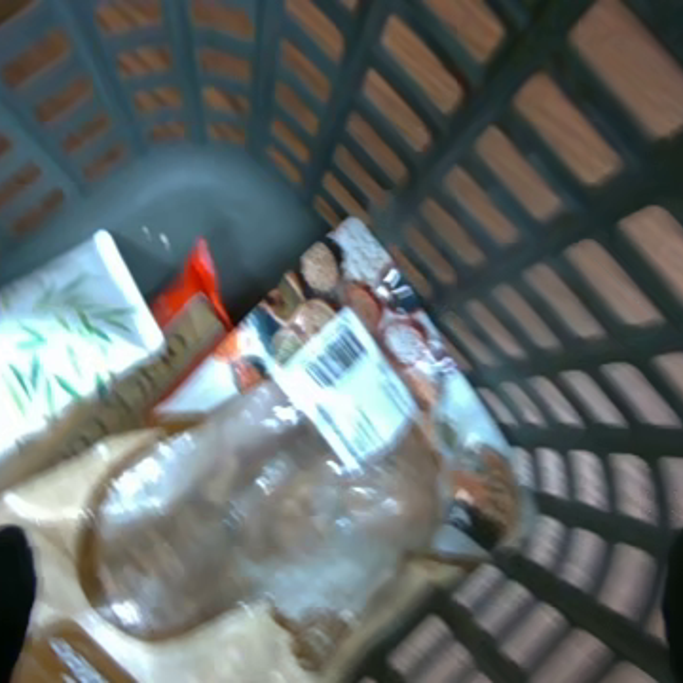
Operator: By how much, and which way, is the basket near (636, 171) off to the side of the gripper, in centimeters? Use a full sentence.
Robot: To be in line with the basket near (636, 171), the fingertips should slide 5.8 centimeters to the right.
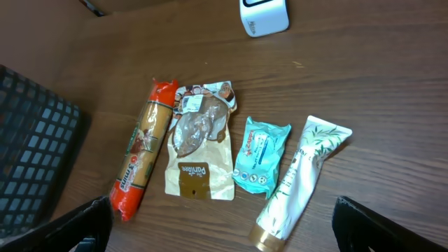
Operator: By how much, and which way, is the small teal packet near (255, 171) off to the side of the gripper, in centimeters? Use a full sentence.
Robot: To be in line with the small teal packet near (255, 171), the fingertips should slide 5.3 centimeters to the right.
